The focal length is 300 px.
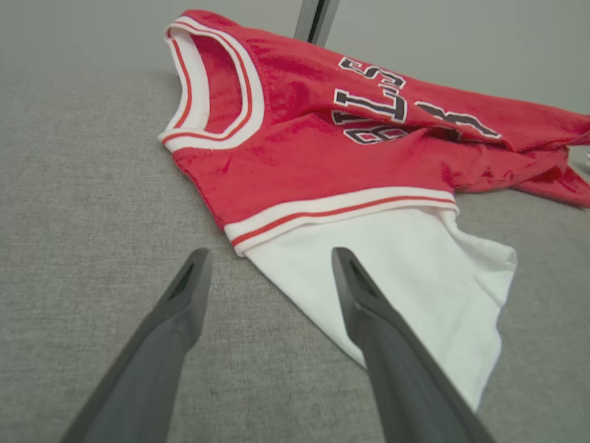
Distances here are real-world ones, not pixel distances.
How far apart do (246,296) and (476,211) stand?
18.9 cm

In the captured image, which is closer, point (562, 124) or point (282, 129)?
point (282, 129)

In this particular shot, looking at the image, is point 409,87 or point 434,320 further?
point 409,87

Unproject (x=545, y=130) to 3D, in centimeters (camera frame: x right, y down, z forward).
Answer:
(22.7, -8.3, 28.2)

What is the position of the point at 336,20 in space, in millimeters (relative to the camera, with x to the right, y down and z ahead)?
(77, -375, 579)

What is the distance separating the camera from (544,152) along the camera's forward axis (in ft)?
0.909

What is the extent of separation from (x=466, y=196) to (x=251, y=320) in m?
0.201

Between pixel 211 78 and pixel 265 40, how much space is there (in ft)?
0.187

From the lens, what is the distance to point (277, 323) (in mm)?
128

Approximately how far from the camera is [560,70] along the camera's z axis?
2.382 feet

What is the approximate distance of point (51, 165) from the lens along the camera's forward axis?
6.05 inches

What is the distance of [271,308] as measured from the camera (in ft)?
0.433

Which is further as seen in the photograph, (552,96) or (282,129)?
(552,96)

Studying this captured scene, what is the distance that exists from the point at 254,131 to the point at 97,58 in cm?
17.7

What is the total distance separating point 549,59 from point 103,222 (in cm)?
94.9

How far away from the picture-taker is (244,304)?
0.129 metres

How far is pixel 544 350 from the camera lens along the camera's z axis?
0.160 metres

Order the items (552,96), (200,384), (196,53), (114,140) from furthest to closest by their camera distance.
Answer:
1. (552,96)
2. (196,53)
3. (114,140)
4. (200,384)

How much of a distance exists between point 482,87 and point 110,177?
32.86 inches

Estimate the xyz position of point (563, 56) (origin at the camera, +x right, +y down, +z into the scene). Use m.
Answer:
(0.610, -0.375, 0.701)

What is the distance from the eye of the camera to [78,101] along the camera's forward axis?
20.2cm

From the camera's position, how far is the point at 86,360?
10.0cm

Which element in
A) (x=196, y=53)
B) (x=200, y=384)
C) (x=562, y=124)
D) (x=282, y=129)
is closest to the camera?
(x=200, y=384)
